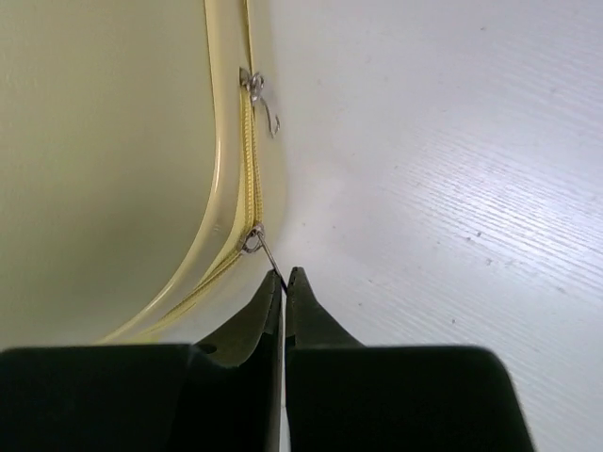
Please compute the straight-line distance between the surface at <428, 82> and the surface at <371, 203>.
About 3.6 inches.
Camera distance of the surface at <274, 322>?
About 3.7 inches.
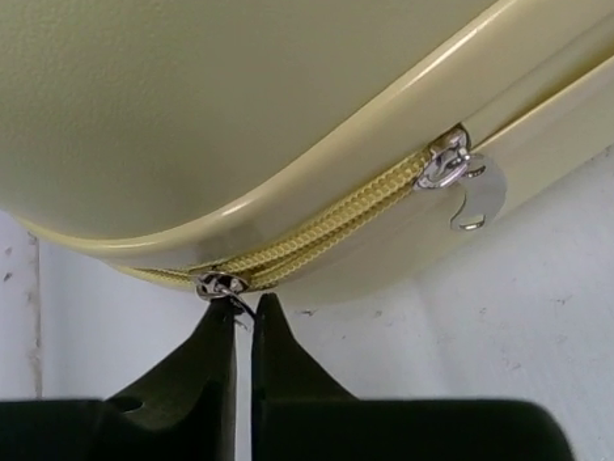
Please compute the straight-line distance between the surface at <39, 384> and the surface at <198, 393>.
About 10.7 inches.
Camera distance of the surface at <549, 236>?
About 8.2 inches.
